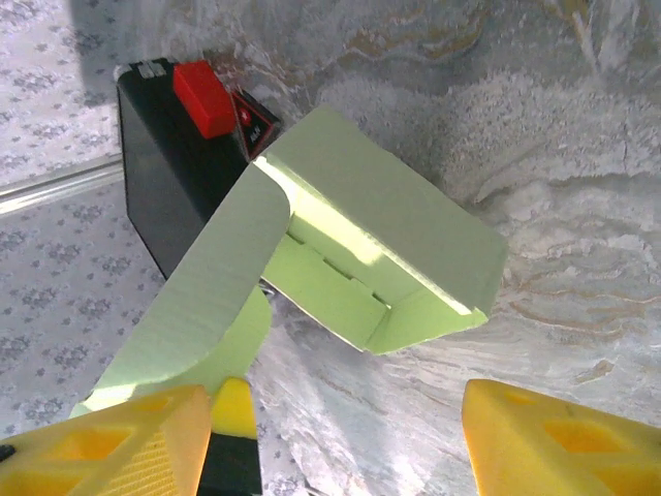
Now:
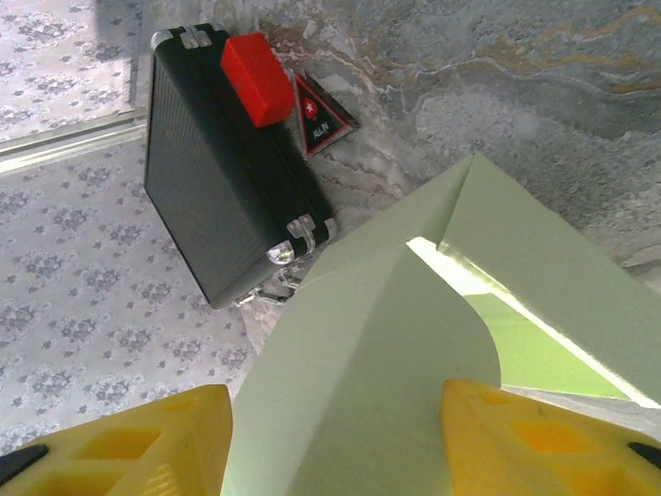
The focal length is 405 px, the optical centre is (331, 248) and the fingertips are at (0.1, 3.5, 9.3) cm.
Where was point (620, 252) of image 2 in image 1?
[471, 190]
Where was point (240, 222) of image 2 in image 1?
[197, 224]
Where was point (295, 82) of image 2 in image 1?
[232, 96]
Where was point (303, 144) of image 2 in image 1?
[245, 150]
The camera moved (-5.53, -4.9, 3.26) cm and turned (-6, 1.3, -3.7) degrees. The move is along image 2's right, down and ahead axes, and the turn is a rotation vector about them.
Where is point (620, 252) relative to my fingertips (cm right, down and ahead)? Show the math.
In image 1: (471, 190)
Lens distortion: small
Without the rotation = (471, 190) rotated by (6, -1.3, 3.7) degrees = (468, 156)
Disparity in x = 468 - 620 = -152 px
Pixels from centre = 468 - 331 = 137 px
Depth = (focal length * move right - pixels from centre * move ahead) / disparity = (405 * (-5.53) - 137 * 3.26) / (-152) = (-2239.65 - 446.62) / (-152) = -2686.27 / (-152) = 17.7 cm
Right of the camera ~ 12.8 cm
Down from the camera ~ 0.2 cm
Offset = (right, down, depth) - fingertips = (12.8, 0.2, 17.7) - (0.1, 3.5, 9.3) = (12.7, -3.3, 8.4) cm
If I closed now, would that point be between the fingertips? no
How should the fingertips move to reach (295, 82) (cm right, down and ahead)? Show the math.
In image 1: (232, 96)
Lens distortion: small
Without the rotation = (232, 96) rotated by (6, -1.3, 3.7) degrees = (229, 38)
Disparity in x = 229 - 295 = -66 px
Pixels from centre = 229 - 331 = -102 px
Depth = (focal length * move right - pixels from centre * move ahead) / disparity = (405 * (-5.53) - (-102) * 3.26) / (-66) = (-2239.65 - (-332.52)) / (-66) = -1907.13 / (-66) = 28.9 cm
Right of the camera ~ -2.6 cm
Down from the camera ~ -12.0 cm
Offset = (right, down, depth) - fingertips = (-2.6, -12.0, 28.9) - (0.1, 3.5, 9.3) = (-2.7, -15.5, 19.6) cm
If I closed now, would that point be between the fingertips? no
